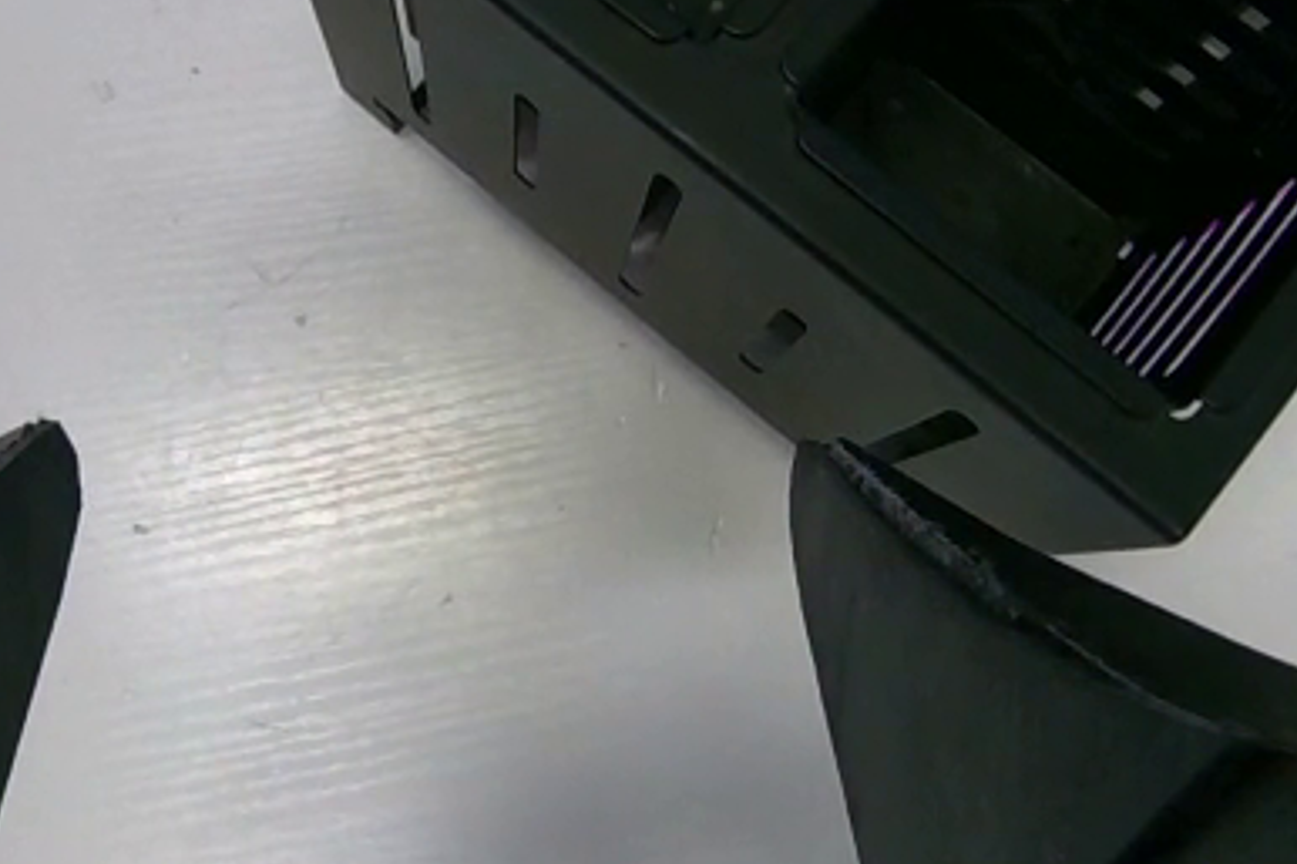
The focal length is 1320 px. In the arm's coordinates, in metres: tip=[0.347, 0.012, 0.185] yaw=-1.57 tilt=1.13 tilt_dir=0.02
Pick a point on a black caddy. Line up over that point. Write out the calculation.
Black caddy: at (552, 95)
Where the gripper would land: (485, 557)
Offset right in the image ≈ 0.015 m
Offset up in the image ≈ 0.073 m
Image right, in the arm's axes = (cos(yaw), sin(yaw)) = (cos(-1.57), sin(-1.57)) = (0.001, -1.000)
Image up, in the arm's axes = (-sin(yaw), cos(yaw)) = (1.000, 0.001)
Move = offset right × image right + offset up × image up = 0.015 × (0.001, -1.000) + 0.073 × (1.000, 0.001) = (0.073, -0.015) m
Goal = tip + move = (0.347, 0.012) + (0.073, -0.015) = (0.420, -0.003) m
Length of the move = √(0.073² + (-0.015)²) = 0.075 m
Lined up to begin with (within 0.02 m)? 0.075 ≥ 0.02, so no
